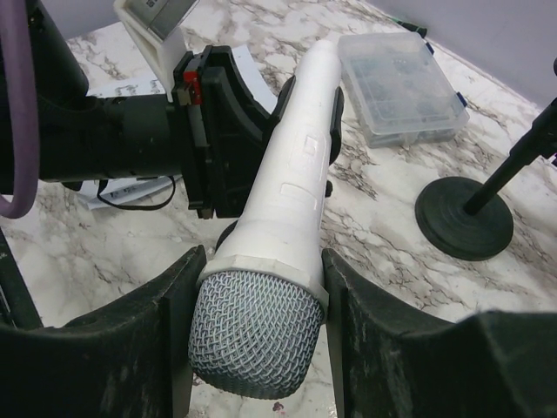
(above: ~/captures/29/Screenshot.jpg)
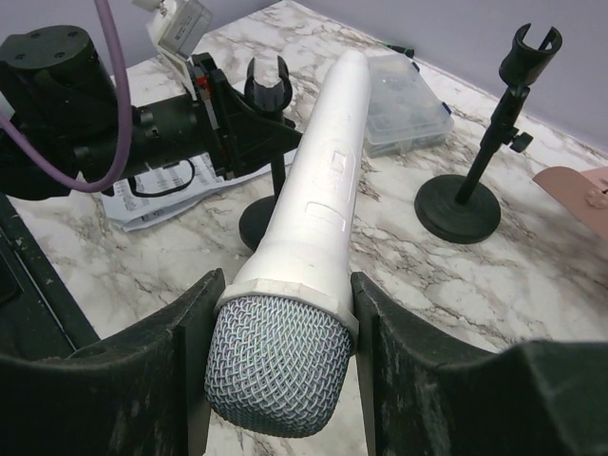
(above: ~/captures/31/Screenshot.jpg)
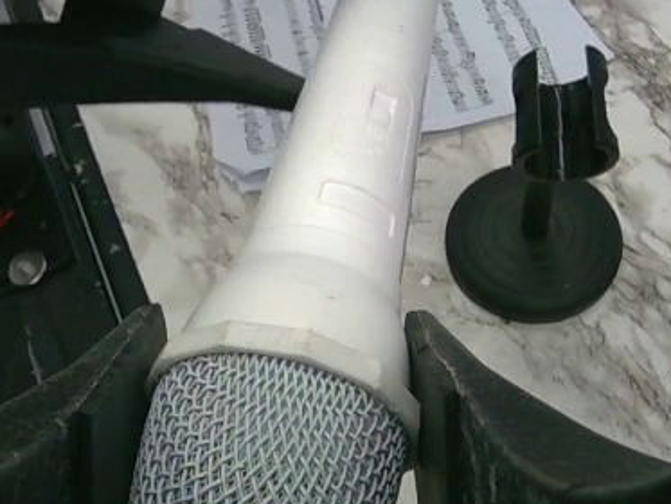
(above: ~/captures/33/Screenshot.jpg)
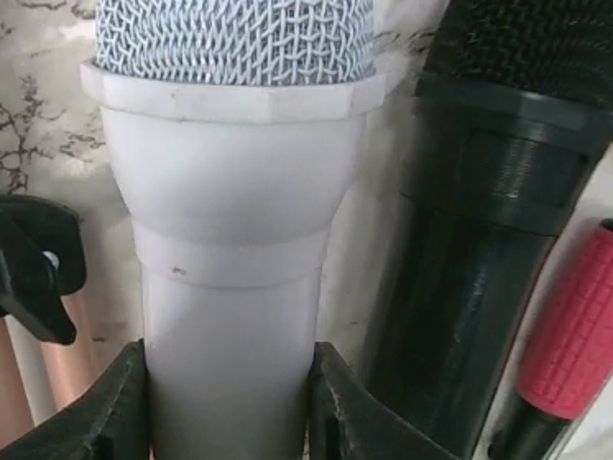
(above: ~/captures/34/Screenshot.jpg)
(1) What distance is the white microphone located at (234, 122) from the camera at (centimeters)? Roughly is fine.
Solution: 9
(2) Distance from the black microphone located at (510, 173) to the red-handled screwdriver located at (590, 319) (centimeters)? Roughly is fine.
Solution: 6
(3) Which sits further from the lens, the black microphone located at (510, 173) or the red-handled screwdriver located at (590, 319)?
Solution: red-handled screwdriver
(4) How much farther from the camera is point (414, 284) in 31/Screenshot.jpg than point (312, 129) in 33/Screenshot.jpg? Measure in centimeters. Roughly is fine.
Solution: 29
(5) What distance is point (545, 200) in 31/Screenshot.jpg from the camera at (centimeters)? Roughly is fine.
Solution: 52
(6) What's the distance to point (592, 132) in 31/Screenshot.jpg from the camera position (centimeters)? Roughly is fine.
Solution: 59
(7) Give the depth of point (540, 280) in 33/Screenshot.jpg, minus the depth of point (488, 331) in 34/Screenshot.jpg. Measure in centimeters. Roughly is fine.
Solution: 29
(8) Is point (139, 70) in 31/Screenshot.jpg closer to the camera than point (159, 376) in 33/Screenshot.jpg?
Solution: No
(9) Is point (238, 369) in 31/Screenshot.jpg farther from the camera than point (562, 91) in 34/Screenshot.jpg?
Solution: No
